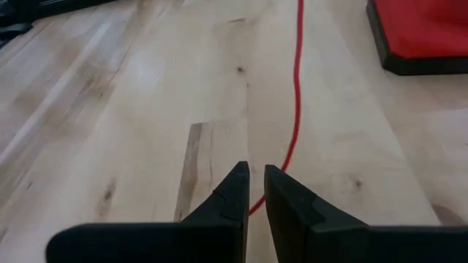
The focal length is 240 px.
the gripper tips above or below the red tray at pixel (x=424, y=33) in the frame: below
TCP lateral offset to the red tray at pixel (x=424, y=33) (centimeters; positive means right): 11.0
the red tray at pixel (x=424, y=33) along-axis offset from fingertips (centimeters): 6.7
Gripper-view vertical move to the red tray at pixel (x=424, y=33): up
